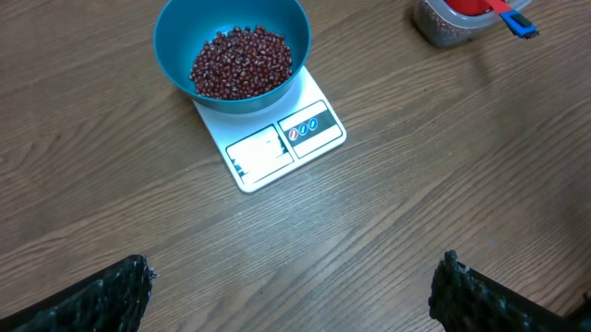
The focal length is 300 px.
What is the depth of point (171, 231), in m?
0.354
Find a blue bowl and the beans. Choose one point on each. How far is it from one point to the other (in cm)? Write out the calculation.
Blue bowl: pixel (175, 46), depth ≈ 34.5 cm
Beans: pixel (241, 60), depth ≈ 36.1 cm
Difference in the image plane ≈ 7.4 cm
Depth difference = 36.1 - 34.5 = 1.6 cm
Straight-line distance = √(difference in the image plane² + depth difference²) = √(7.4² + 1.6²) = 7.6 cm
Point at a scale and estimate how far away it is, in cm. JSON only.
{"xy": [267, 151], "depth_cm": 37.0}
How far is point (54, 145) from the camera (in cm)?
38.0
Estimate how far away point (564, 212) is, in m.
0.383
